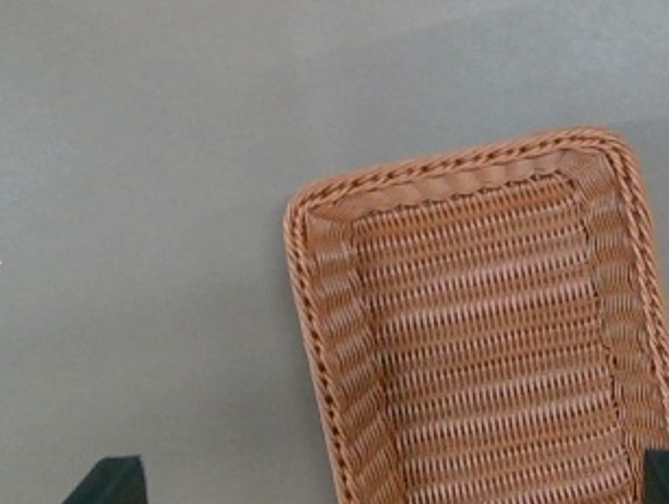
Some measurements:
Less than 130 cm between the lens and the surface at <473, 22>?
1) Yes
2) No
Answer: 1
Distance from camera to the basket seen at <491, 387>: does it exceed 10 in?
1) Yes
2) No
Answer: 1
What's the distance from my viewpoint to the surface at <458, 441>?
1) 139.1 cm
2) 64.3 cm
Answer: 2
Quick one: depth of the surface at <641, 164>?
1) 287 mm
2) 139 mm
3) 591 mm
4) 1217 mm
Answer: 3
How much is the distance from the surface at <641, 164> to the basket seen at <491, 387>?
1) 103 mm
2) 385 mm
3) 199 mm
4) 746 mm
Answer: 3
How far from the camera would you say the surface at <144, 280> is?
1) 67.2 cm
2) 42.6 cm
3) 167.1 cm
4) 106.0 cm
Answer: 1
